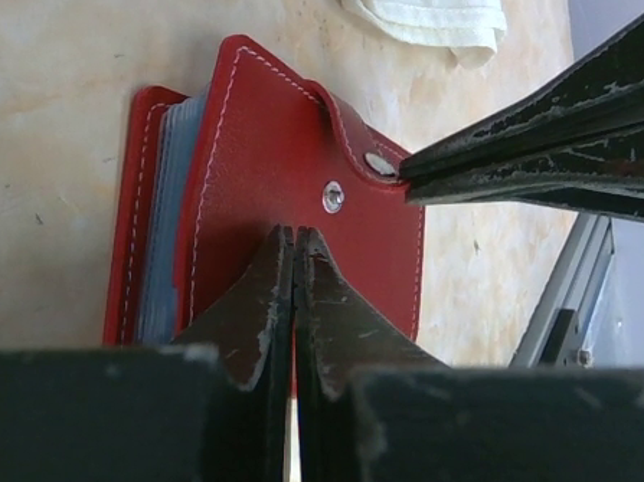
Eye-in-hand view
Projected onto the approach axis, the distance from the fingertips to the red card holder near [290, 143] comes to 20 mm.
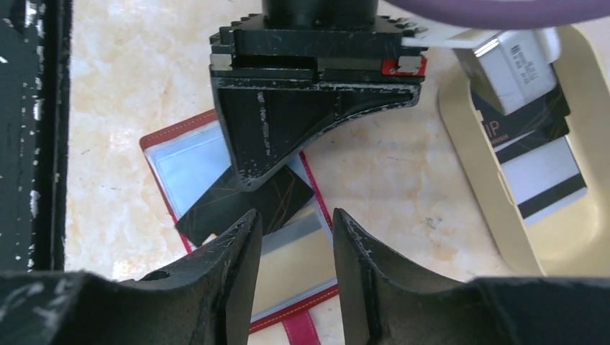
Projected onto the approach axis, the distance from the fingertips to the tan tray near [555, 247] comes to 35 mm.
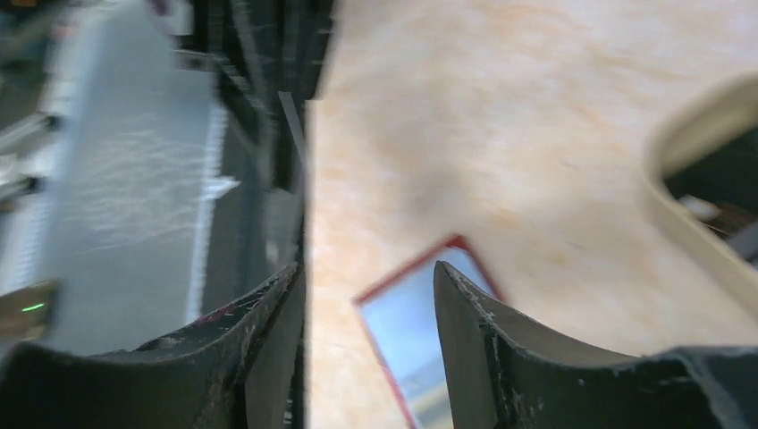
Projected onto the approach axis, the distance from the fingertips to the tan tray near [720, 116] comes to 118 mm.
